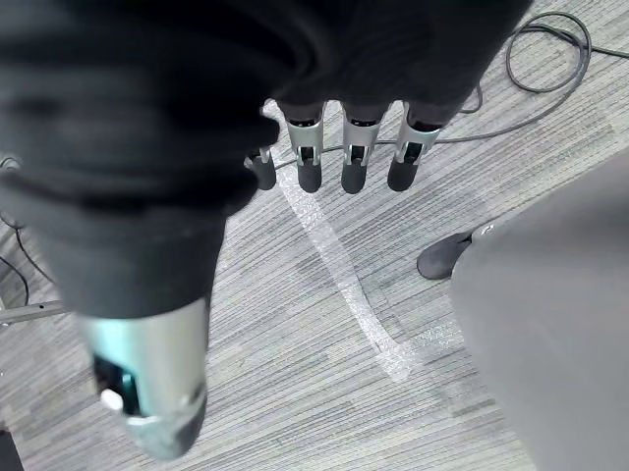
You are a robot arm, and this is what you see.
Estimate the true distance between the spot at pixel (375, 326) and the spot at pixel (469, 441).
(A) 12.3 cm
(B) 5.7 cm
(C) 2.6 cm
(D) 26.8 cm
(D)

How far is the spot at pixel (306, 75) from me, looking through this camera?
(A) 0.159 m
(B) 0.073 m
(B)

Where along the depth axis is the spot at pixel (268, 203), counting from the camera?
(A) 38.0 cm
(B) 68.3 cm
(B)

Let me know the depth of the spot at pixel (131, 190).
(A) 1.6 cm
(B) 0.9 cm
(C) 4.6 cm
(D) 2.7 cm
(C)

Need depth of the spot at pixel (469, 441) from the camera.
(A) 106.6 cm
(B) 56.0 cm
(B)

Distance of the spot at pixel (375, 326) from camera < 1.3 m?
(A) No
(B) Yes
(B)

